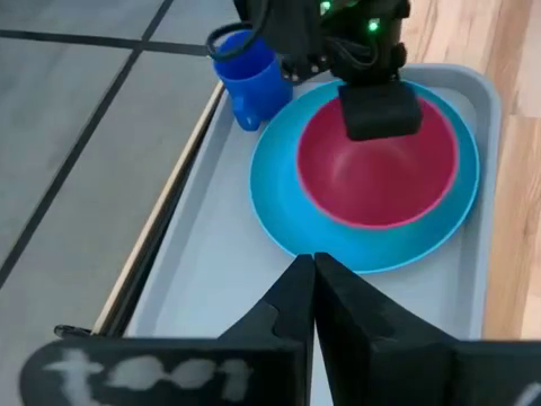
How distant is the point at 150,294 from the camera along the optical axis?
17.02 inches

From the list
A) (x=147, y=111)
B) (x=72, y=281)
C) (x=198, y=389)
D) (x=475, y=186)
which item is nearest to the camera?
(x=198, y=389)

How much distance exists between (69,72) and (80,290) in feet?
4.98

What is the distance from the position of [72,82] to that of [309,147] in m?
2.40

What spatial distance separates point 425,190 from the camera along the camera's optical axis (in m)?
0.36

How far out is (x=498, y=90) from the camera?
1.452 ft

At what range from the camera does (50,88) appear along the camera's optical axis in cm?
235.2

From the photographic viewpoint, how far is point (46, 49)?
8.475 feet

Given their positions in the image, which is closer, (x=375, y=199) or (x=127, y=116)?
(x=375, y=199)

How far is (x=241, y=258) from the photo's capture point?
1.455 feet

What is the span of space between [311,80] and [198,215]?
0.821ft

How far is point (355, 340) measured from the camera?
0.07 m

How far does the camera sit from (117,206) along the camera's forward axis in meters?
1.75

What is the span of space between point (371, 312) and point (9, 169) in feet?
8.32

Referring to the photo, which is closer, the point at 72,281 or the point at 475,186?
the point at 475,186

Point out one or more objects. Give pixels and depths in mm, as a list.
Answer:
- plate [280, 214]: 440 mm
- tray floor [201, 282]: 445 mm

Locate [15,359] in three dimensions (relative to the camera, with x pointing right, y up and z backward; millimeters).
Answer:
(-1072, -656, -1544)

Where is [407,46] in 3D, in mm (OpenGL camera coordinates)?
(195, 222, -513)
